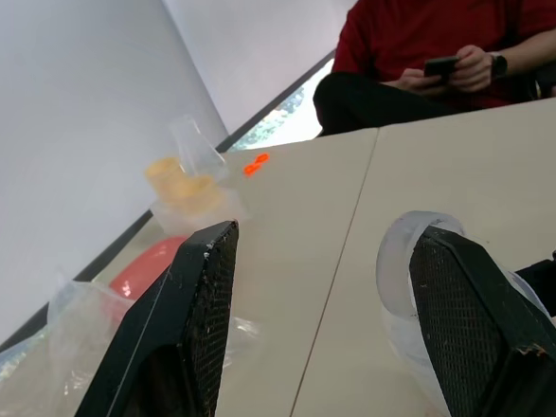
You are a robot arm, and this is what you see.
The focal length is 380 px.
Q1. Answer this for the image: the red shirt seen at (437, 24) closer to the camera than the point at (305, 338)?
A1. no

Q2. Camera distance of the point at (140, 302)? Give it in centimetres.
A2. 6.7 centimetres

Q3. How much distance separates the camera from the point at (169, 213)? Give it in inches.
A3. 20.2 inches

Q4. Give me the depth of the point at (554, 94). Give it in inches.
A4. 34.9 inches

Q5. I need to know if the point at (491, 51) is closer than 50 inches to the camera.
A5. yes

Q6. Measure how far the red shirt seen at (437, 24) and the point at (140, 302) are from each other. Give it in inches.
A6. 44.2 inches

